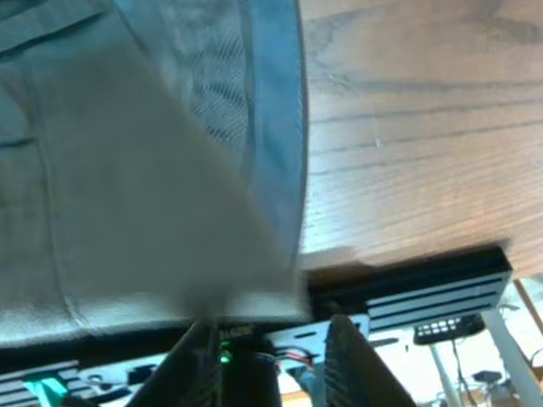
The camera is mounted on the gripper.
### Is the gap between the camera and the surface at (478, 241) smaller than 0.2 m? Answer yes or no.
No.

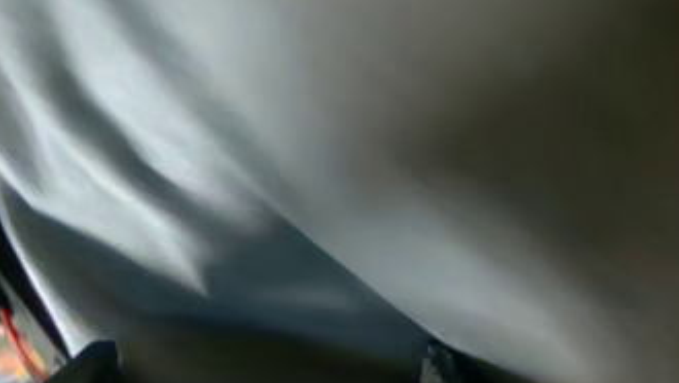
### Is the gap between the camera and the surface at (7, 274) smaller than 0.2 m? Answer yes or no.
No.

